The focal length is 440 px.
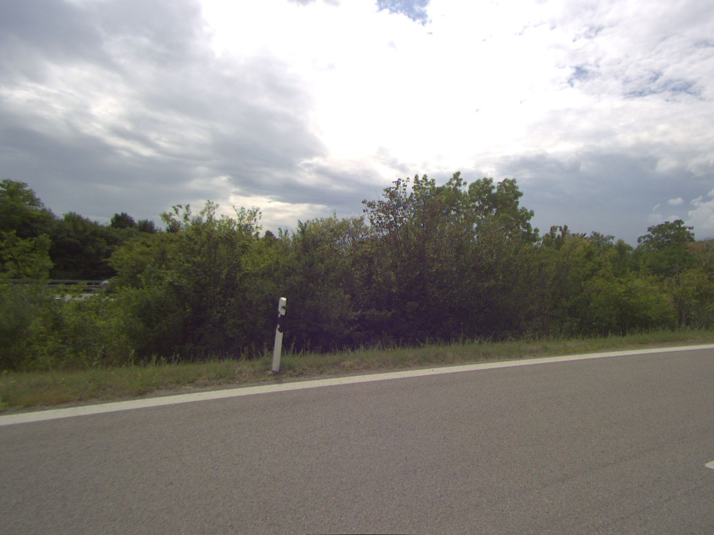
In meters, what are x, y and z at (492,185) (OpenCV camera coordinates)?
(7.14, -4.15, 23.01)

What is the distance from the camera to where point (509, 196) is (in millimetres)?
22796

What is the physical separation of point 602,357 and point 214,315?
9.92 meters

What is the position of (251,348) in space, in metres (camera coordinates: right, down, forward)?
(-2.80, 2.06, 11.73)

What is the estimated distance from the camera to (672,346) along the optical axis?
29.6 ft

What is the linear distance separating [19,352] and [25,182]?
5565cm

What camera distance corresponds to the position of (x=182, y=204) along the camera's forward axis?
46.9ft

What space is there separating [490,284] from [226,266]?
8185 millimetres

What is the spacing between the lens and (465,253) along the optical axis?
16195mm

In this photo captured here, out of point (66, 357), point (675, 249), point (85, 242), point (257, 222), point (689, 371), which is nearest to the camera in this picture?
point (689, 371)

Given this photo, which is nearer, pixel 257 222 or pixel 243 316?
pixel 243 316

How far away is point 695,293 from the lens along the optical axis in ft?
69.2

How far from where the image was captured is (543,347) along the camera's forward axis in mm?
8415

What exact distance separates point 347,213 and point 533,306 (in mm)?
8091

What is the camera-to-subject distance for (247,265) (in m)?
14.9

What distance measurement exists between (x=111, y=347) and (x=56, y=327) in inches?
83.3

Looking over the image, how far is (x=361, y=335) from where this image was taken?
12.8 metres

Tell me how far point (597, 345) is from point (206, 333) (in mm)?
9250

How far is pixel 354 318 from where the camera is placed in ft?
42.3

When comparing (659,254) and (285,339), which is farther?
(659,254)

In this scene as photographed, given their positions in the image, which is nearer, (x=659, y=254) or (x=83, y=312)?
(x=83, y=312)

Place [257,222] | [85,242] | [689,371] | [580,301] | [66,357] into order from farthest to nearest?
[85,242], [580,301], [257,222], [66,357], [689,371]

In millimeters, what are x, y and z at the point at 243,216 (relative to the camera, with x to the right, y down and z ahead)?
(-3719, -1611, 14586)
